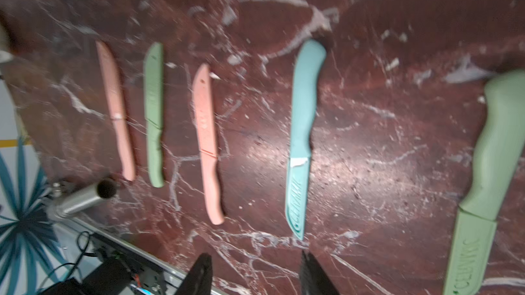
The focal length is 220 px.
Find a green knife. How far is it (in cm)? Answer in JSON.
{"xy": [152, 71], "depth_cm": 22.6}
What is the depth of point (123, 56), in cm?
24.4
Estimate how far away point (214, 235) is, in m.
0.287
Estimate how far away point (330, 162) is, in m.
0.183
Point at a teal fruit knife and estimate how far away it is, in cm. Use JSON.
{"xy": [312, 55], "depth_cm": 15.2}
